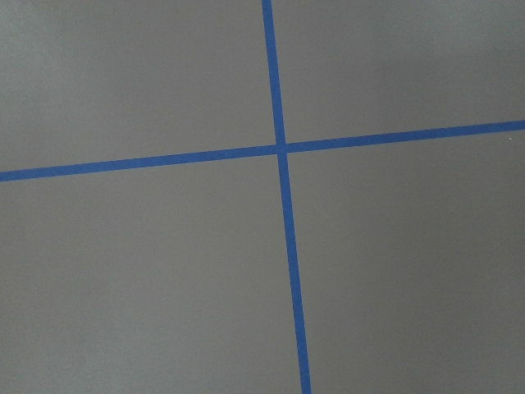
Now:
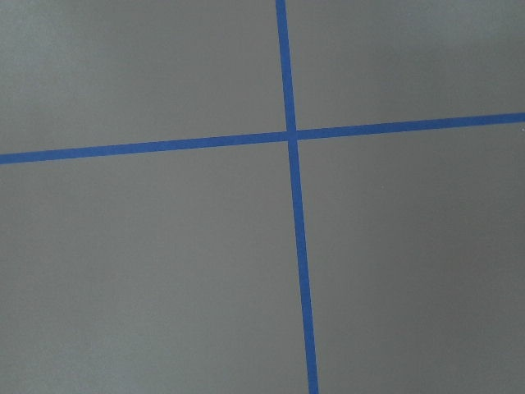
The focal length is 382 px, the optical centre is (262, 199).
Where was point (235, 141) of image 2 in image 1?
[225, 155]
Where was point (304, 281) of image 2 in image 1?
[296, 292]
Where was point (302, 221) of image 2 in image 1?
[293, 233]
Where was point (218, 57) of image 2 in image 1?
[207, 73]
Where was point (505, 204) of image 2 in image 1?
[494, 213]
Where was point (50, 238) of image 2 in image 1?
[45, 254]
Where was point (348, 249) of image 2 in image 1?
[338, 260]
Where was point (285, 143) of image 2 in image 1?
[275, 156]
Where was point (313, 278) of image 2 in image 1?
[305, 289]
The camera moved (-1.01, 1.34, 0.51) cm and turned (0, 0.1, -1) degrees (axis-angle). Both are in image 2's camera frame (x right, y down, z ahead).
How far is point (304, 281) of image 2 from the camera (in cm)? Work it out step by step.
In image 1: (296, 292)
Lens distortion: small
Without the rotation = (296, 292) rotated by (0, -0.1, 1) degrees = (294, 293)
Shift in y = 293 - 281 = 12 px
Pixels from centre = 293 - 199 = 94 px
Depth = (focal length * move down - pixels from centre * move ahead) / shift = (382 * 1.34 - 94 * 0.51) / 12 = (511.88 - 47.94) / 12 = 463.94 / 12 = 38.7 cm
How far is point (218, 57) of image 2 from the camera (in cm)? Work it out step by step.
In image 1: (207, 73)
Lens distortion: small
Without the rotation = (207, 73) rotated by (0, -0.1, 1) degrees = (209, 72)
Shift in y = 72 - 57 = 15 px
Pixels from centre = 72 - 199 = -127 px
Depth = (focal length * move down - pixels from centre * move ahead) / shift = (382 * 1.34 - (-127) * 0.51) / 15 = (511.88 - (-64.77)) / 15 = 576.65 / 15 = 38.4 cm
